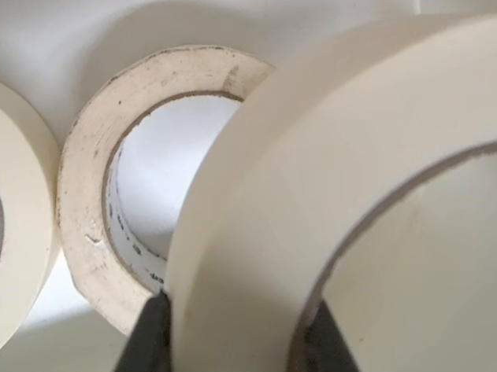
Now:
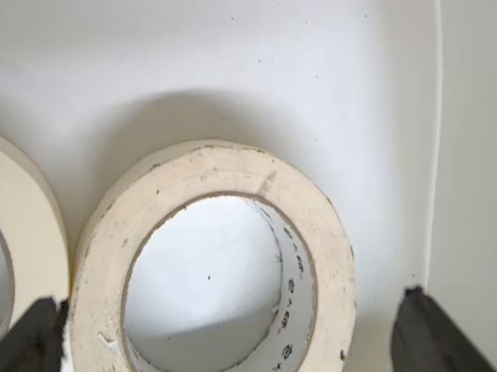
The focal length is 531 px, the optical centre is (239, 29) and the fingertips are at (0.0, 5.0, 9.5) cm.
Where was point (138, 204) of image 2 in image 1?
[102, 116]
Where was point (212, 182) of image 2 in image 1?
[173, 86]
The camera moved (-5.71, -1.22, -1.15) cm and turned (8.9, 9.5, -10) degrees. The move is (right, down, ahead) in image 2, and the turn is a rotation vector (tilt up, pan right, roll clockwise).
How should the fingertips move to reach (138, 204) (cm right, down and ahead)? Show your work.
Same point in image 1: (102, 116)
Lens distortion: small
With the camera's turn undone = (102, 116) rotated by (-8.9, -9.5, 10) degrees = (-26, 175)
Shift in x = -26 - 138 = -164 px
Pixels from centre = -26 - 239 = -265 px
Depth = (focal length * move right - pixels from centre * move ahead) / shift = (531 * (-5.71) - (-265) * (-1.15)) / (-164) = (-3032.01 - 304.75) / (-164) = -3336.76 / (-164) = 20.3 cm
Right of the camera ~ -3.9 cm
Down from the camera ~ 6.3 cm
Offset = (right, down, depth) - fingertips = (-3.9, 6.3, 20.3) - (0.0, 5.0, 9.5) = (-3.9, 1.3, 10.8) cm
Would the fingertips close on that exact spot? no
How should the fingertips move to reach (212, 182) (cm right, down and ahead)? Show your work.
Same point in image 1: (173, 86)
Lens distortion: small
With the camera's turn undone = (173, 86) rotated by (-8.9, -9.5, 10) degrees = (61, 154)
Shift in x = 61 - 212 = -151 px
Pixels from centre = 61 - 239 = -178 px
Depth = (focal length * move right - pixels from centre * move ahead) / shift = (531 * (-5.71) - (-178) * (-1.15)) / (-151) = (-3032.01 - 204.7) / (-151) = -3236.71 / (-151) = 21.4 cm
Right of the camera ~ -1.1 cm
Down from the camera ~ 5.8 cm
Offset = (right, down, depth) - fingertips = (-1.1, 5.8, 21.4) - (0.0, 5.0, 9.5) = (-1.1, 0.8, 11.9) cm
Would the fingertips close on that exact spot? no
